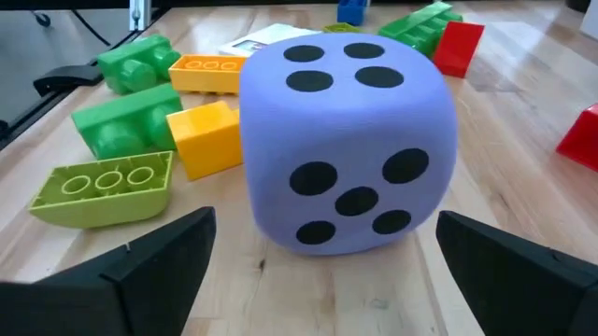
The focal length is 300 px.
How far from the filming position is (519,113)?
0.771 ft

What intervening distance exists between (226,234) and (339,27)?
0.293 meters

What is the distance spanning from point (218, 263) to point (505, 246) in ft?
0.384

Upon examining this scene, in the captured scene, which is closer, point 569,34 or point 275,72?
point 275,72

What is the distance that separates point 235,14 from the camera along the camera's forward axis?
44.8 centimetres

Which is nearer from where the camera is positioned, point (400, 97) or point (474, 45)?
point (400, 97)

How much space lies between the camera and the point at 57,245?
0.509 feet

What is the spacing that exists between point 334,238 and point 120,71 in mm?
239

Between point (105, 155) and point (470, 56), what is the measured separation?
0.992 feet

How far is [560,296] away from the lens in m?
0.062

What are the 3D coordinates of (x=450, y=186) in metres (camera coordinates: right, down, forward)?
(0.089, 0.010, 0.179)

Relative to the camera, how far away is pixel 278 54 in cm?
11.8

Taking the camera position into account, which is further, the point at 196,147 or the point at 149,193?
the point at 196,147

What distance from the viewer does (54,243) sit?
0.512 feet

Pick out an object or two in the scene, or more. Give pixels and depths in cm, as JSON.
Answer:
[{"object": "yellow brick", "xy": [207, 138], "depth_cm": 17.1}, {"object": "die", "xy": [348, 145], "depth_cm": 9.3}, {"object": "lime brick", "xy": [103, 194], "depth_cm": 15.5}, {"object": "orange brick", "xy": [207, 68], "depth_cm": 25.6}]

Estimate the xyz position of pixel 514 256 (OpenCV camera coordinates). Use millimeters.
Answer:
(52, 21, 73)

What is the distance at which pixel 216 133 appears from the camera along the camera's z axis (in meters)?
0.172

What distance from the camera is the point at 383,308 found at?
12.8 centimetres
